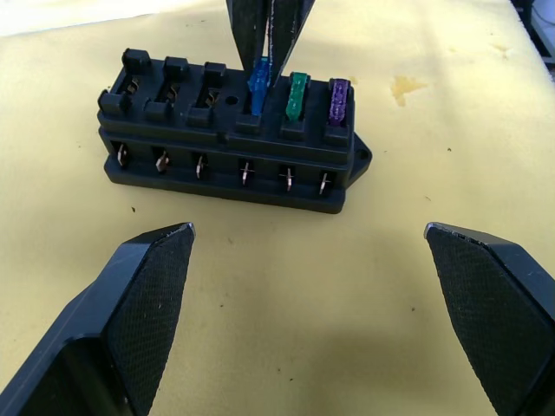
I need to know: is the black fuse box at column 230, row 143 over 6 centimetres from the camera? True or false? true
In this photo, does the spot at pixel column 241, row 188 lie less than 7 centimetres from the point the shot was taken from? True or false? false
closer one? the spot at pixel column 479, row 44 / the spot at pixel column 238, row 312 the spot at pixel column 238, row 312
